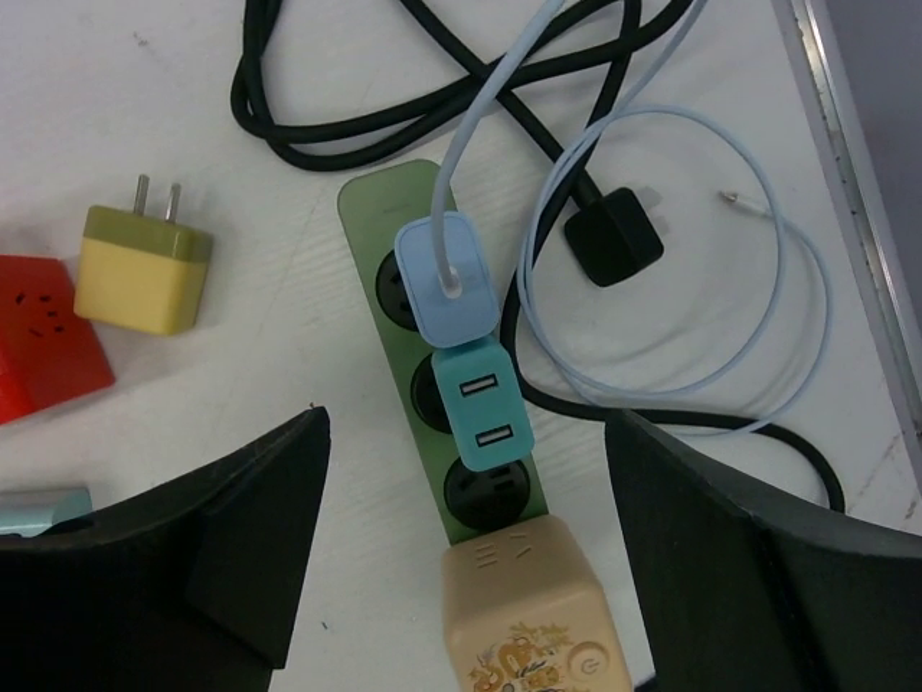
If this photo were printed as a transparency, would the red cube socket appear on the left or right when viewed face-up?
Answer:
Left
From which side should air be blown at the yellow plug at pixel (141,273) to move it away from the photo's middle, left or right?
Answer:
Right
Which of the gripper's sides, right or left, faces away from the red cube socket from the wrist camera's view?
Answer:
Right
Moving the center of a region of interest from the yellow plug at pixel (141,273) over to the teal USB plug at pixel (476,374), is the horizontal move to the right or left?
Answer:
Right
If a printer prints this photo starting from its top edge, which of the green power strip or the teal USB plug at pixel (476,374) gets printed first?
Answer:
The green power strip
